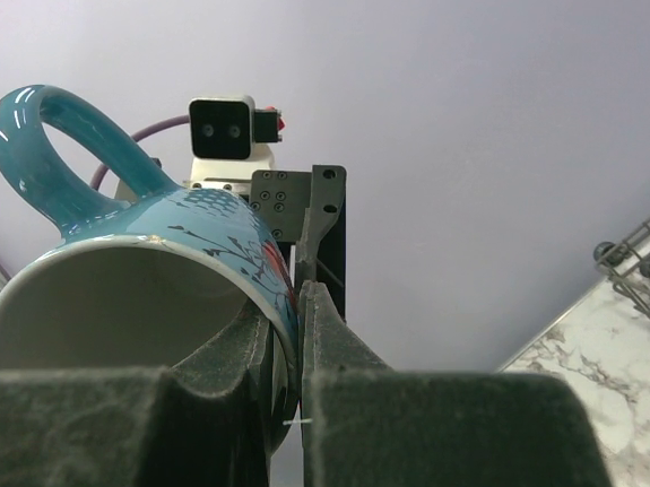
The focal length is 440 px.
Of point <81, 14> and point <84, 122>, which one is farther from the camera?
point <81, 14>
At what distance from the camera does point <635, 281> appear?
58.6 cm
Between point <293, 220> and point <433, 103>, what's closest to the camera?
point <293, 220>
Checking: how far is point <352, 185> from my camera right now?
66.2 cm
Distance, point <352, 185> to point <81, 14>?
45.9 cm
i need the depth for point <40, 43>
62.0 cm
